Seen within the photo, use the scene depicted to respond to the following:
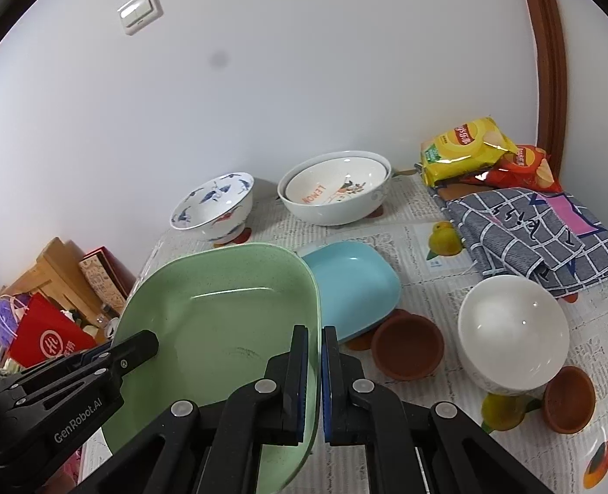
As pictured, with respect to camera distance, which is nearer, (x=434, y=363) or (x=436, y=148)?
(x=434, y=363)

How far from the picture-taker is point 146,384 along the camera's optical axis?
13.2cm

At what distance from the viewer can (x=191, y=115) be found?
0.478 metres

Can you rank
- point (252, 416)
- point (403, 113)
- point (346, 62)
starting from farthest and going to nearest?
point (403, 113), point (346, 62), point (252, 416)

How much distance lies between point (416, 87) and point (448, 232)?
30.1 cm

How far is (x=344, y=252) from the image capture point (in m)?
0.367

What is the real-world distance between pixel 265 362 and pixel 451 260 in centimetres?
29.6

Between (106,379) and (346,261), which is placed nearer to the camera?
(106,379)

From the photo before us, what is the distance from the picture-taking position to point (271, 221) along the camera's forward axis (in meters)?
0.514

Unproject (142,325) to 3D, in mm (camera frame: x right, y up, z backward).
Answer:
(-114, -53, -157)

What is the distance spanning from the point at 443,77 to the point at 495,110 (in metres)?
0.148

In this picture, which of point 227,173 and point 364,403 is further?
point 227,173

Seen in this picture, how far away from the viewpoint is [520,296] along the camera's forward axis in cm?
20.7

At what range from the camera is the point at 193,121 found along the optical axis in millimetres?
487

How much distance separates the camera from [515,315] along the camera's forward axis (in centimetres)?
21.1

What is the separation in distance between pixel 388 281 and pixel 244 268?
0.203 m

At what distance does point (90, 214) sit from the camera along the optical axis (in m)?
0.624

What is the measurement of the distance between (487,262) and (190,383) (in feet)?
1.092

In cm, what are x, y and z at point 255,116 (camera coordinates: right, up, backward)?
(-9.8, 26.1, -48.5)

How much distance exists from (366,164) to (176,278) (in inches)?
16.19

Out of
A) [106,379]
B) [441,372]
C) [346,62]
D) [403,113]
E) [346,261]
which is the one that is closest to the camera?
[106,379]

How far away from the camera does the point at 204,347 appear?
0.484 feet

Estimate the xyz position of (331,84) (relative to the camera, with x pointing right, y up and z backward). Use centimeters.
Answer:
(4.9, 30.9, -44.0)
